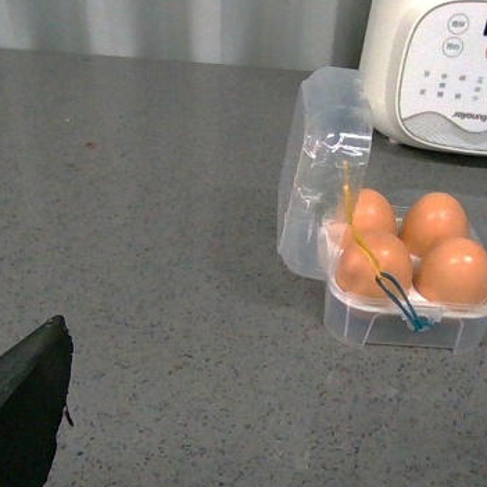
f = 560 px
What's the distance between the gripper's fingertips and the egg at (455, 275)?
22.4 cm
